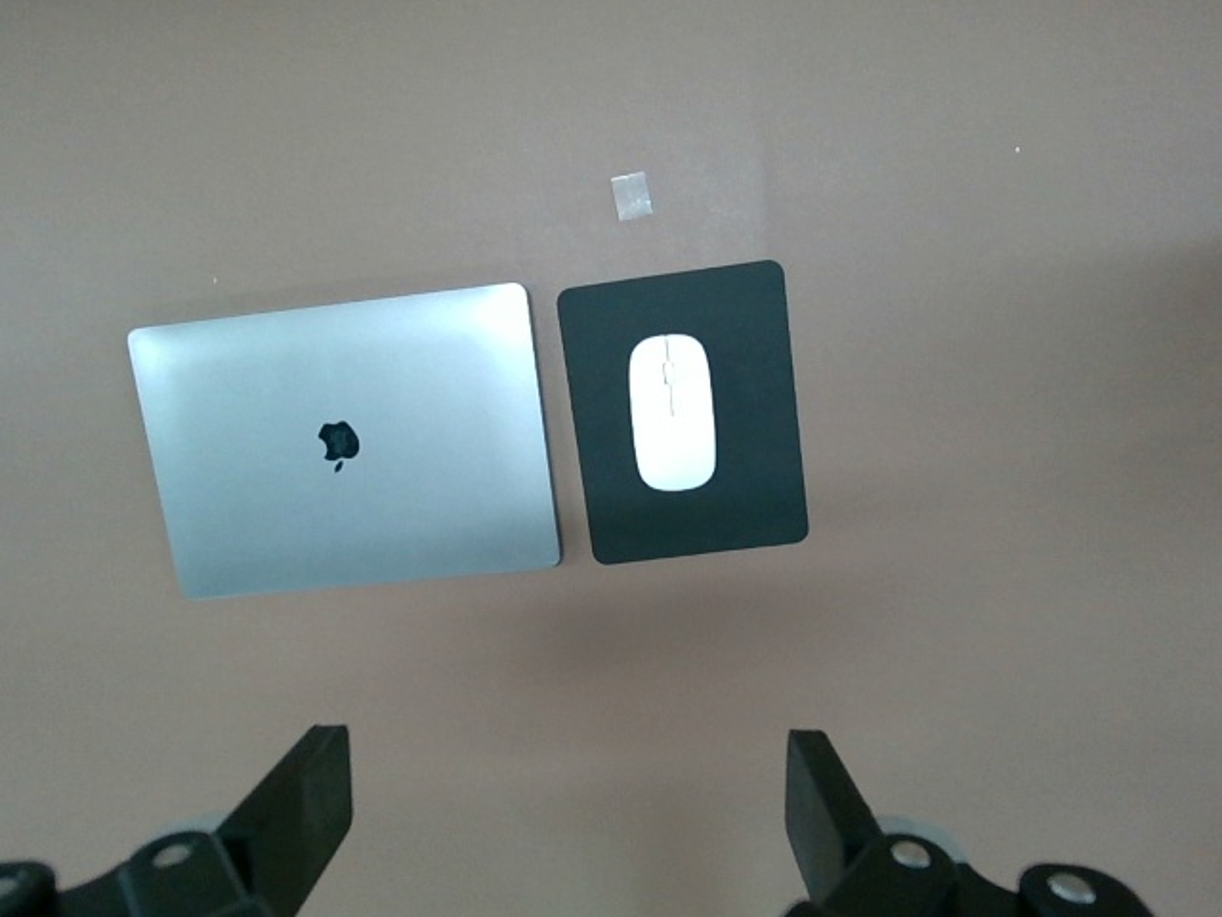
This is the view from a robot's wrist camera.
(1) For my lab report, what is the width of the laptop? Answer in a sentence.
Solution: The span of the laptop from edge to edge is 8.3 inches.
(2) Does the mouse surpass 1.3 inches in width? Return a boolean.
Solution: True
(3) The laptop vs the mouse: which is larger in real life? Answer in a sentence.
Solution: In the comparison of the mouse and the laptop, the larger is the laptop.
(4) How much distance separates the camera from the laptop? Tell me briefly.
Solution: The laptop sits 21.8 inches from the camera.
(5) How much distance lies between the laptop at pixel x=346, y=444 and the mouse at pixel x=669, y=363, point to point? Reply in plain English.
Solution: Straight-line distance, the laptop at pixel x=346, y=444 to the mouse at pixel x=669, y=363: 9.8 inches.
